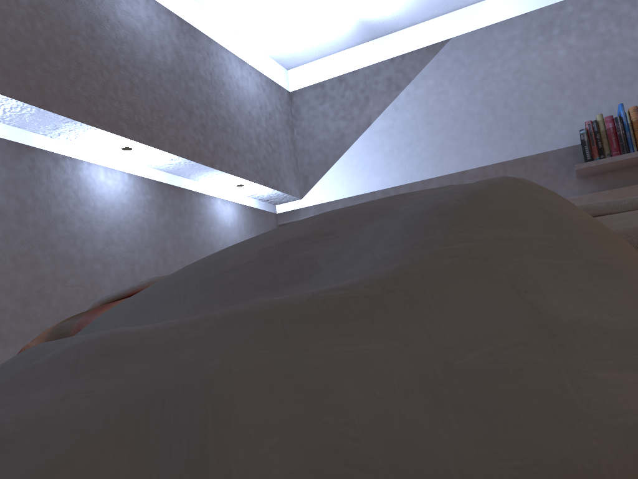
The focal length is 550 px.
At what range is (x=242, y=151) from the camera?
340 centimetres

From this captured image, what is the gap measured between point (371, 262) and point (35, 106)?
2.18 metres

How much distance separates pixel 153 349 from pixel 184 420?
1.8 inches

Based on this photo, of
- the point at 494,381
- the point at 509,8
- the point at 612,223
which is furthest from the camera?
the point at 509,8

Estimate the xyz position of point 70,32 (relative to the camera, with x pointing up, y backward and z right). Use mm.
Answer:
(874, -2332, -1051)

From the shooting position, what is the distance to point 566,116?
3268mm

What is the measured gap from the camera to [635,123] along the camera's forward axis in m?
2.92

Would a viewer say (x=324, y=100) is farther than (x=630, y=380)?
Yes

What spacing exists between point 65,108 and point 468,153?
2.35m

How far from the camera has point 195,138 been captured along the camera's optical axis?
2994mm

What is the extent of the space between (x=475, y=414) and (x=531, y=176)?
132 inches

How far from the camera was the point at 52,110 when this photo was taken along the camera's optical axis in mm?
2180

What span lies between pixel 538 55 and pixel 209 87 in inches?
78.6

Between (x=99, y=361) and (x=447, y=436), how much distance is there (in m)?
0.16

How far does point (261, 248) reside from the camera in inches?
16.2

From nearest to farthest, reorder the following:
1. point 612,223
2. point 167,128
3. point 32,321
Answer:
point 612,223 < point 32,321 < point 167,128

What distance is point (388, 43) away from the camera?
384 centimetres

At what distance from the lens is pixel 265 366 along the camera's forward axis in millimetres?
239

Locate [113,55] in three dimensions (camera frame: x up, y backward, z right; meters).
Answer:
(0.85, -2.54, -0.94)

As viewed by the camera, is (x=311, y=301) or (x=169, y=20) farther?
(x=169, y=20)

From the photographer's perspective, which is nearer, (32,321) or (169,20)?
(32,321)

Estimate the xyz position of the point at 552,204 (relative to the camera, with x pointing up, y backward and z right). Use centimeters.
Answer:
(2, -35, 15)

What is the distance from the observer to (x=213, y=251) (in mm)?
3326
